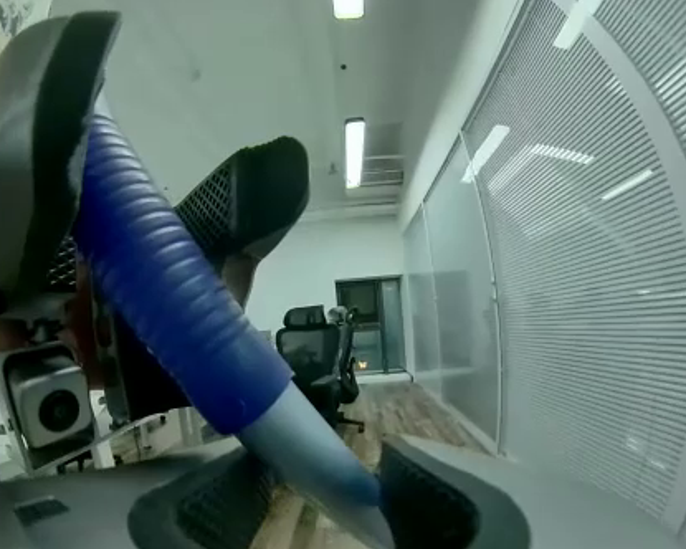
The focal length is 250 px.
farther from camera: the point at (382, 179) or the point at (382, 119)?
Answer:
point at (382, 179)
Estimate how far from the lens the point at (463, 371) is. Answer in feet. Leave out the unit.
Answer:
6.8
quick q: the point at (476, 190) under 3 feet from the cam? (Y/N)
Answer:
N.
